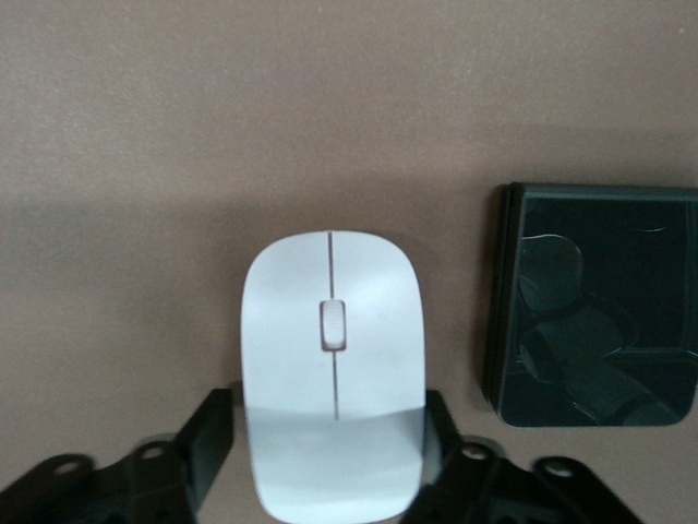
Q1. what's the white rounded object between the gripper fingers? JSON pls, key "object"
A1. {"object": "computer mouse"}

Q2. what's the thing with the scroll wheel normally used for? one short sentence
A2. It's used to move the pointer and click on things on a computer.

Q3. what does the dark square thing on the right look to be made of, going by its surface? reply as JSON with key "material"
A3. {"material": "glossy plastic or glass"}

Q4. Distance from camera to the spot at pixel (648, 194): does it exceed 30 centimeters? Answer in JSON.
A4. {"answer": false}

